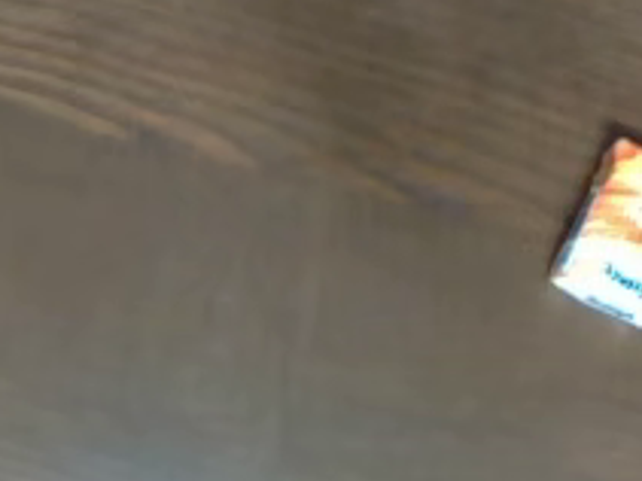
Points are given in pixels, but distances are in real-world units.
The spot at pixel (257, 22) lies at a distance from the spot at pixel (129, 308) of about fifteen centimetres.
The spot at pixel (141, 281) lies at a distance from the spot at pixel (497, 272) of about seventeen centimetres.
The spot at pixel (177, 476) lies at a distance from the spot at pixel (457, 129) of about twenty-one centimetres.
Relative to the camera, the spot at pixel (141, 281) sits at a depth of forty-six centimetres.
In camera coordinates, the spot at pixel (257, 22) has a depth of forty-nine centimetres.
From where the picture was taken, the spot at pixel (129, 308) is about forty-six centimetres away.
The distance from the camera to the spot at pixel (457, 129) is forty-eight centimetres.
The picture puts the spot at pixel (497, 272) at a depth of forty-seven centimetres.
